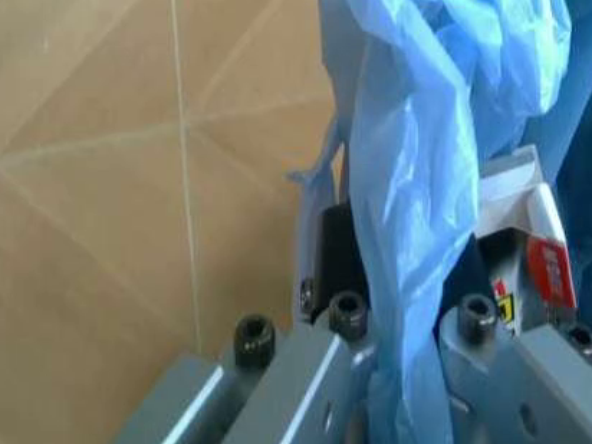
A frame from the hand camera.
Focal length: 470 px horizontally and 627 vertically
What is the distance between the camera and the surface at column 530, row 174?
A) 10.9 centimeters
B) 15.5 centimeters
B) 15.5 centimeters

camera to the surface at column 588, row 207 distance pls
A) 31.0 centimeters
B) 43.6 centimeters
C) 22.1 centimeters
C) 22.1 centimeters

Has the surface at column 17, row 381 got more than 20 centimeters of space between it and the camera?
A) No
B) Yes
B) Yes

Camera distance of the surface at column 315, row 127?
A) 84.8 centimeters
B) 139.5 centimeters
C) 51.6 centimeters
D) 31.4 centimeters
C) 51.6 centimeters

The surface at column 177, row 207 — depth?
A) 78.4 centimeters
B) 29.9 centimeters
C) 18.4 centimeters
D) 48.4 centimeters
D) 48.4 centimeters

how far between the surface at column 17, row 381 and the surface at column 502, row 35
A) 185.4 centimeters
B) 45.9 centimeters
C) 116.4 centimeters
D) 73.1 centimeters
B) 45.9 centimeters

